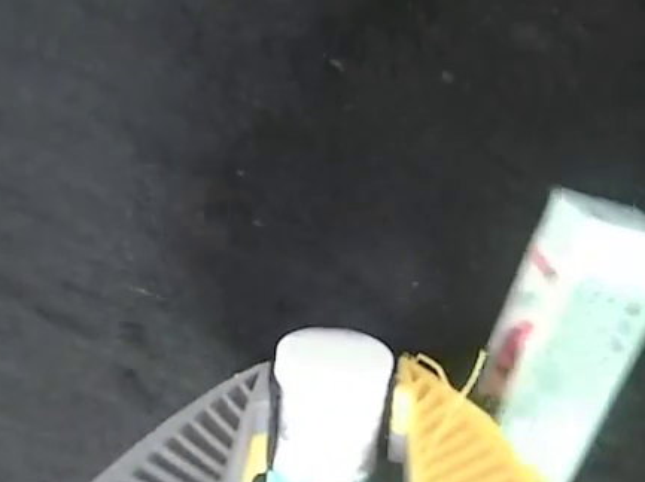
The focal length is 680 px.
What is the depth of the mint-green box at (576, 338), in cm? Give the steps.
True span ≈ 2.3 cm
Edges: (505, 302), (631, 366)
Span in the image = √((631 - 505)² + (366 - 302)²) = 141 px
Distance from the camera = focal length × true span / span in the image = 680 × 2.3 / 141 = 11.1 cm
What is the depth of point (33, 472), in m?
0.137
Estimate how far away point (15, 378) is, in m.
0.129
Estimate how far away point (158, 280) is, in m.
0.120
